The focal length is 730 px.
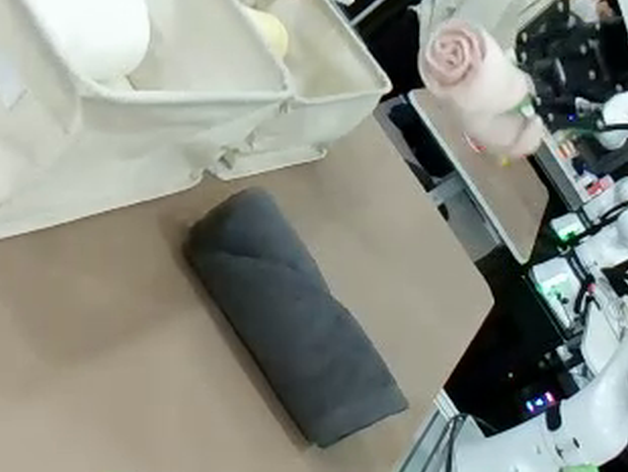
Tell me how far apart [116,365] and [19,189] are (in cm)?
13.2

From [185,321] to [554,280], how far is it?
1739mm

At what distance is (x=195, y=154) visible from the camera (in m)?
0.604

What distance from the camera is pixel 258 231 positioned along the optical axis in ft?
1.860

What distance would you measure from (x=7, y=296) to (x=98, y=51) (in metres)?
0.214

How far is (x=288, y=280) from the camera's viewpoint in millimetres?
557

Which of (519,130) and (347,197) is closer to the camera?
(519,130)

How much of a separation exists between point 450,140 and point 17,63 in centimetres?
194.1

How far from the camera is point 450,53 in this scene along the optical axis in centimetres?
59.0

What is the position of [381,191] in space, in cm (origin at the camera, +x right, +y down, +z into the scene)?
(9.5, -6.3, 102.7)

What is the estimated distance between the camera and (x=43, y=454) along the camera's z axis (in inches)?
15.00

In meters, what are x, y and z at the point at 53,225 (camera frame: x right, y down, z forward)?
(-0.181, -0.009, 0.491)

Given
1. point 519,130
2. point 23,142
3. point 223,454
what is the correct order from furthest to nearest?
1. point 519,130
2. point 223,454
3. point 23,142

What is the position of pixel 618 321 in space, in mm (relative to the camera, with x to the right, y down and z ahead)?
(1152, 311, 2603)

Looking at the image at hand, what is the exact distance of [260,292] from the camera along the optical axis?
0.553m

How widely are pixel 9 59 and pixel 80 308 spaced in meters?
0.170

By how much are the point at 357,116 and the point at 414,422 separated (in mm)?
356

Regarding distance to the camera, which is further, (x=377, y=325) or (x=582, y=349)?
(x=582, y=349)

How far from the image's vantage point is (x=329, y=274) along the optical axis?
0.772m

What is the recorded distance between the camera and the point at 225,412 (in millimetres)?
523

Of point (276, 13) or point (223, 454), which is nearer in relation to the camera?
point (223, 454)

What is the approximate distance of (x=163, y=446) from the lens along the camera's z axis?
0.455 metres

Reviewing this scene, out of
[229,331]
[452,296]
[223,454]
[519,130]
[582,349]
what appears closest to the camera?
[223,454]
